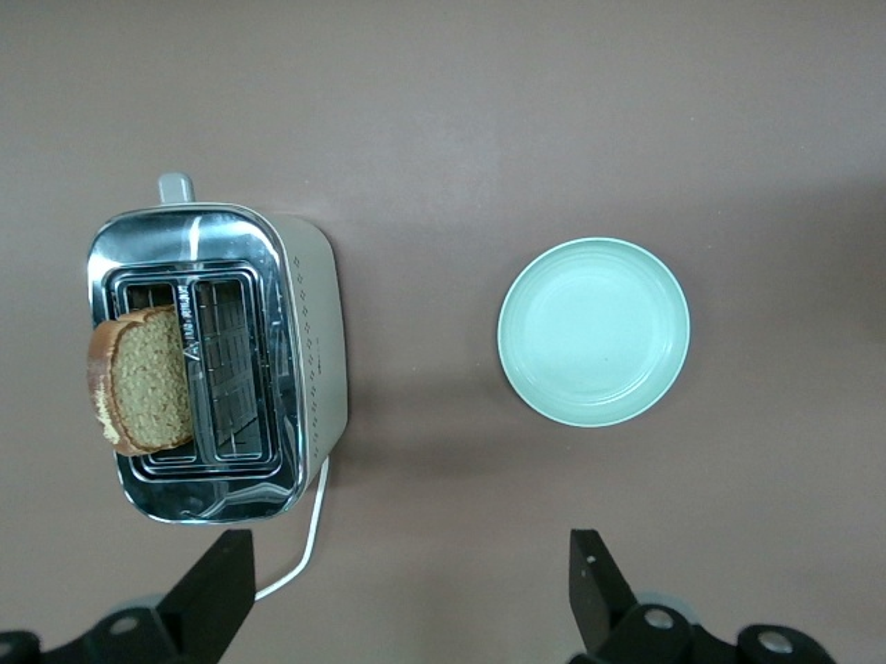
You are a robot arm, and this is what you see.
Prompt: Is the toaster's pixel x-coordinate less than half the image width?
(A) yes
(B) no
Response: (A)

Prompt: Would taping a card over the left half of the image leave the plate at pixel <595, 311> mostly uncovered?
(A) yes
(B) no
Response: (A)

